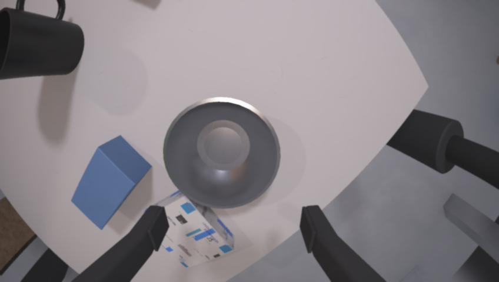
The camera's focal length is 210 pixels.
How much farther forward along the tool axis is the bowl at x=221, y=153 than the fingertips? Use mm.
103 millimetres

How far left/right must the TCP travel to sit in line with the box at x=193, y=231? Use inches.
2.0 inches to the left

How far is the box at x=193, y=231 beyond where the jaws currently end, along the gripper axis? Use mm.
75 millimetres

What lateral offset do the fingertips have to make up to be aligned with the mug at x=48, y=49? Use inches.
7.2 inches to the left

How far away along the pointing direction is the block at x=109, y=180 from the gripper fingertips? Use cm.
5.5 centimetres

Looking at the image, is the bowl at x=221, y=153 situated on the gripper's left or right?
left

